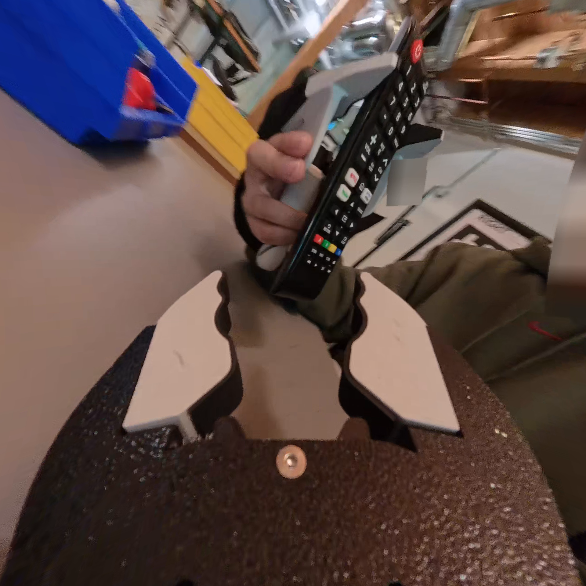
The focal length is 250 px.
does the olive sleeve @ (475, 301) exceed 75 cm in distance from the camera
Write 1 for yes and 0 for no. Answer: 0
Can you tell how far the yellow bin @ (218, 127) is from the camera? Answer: 62.0 cm
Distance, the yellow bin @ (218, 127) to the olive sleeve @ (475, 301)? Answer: 67.8 cm
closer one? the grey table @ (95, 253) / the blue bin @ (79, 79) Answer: The grey table
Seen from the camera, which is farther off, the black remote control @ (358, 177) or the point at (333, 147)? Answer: The point at (333, 147)
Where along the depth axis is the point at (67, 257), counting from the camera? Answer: 14.2 cm
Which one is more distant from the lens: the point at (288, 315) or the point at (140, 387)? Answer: The point at (288, 315)
